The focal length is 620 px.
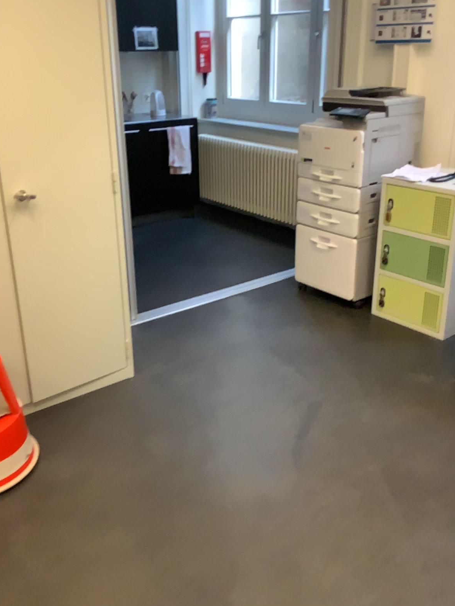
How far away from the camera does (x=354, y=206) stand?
3.46 metres

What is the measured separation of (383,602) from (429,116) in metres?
2.73

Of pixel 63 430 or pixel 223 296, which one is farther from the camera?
pixel 223 296

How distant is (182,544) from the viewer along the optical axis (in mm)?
1980

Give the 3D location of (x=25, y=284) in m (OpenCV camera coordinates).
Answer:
(-0.82, -0.07, 2.49)

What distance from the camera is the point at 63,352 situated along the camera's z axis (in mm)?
2698

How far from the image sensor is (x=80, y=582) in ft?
6.07

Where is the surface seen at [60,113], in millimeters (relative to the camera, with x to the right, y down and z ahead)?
(-647, -734, 2359)

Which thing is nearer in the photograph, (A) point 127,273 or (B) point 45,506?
(B) point 45,506

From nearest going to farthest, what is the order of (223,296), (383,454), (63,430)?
(383,454), (63,430), (223,296)

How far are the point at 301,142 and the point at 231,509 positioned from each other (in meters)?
2.35

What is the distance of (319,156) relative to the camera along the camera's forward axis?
361 centimetres

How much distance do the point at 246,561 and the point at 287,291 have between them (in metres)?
2.27

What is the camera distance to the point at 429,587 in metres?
1.82

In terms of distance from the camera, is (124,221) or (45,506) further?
(124,221)

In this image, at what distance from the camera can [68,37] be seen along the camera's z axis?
7.49 feet

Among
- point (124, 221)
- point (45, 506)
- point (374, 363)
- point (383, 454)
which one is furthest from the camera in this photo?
point (374, 363)

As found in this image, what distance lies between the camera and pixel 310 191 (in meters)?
3.72

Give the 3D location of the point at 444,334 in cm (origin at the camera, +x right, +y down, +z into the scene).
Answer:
(117, 17, 331)

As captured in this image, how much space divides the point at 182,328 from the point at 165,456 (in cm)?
116

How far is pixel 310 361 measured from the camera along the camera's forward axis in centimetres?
311

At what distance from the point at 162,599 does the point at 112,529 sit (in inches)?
13.2

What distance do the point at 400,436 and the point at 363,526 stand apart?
56 cm
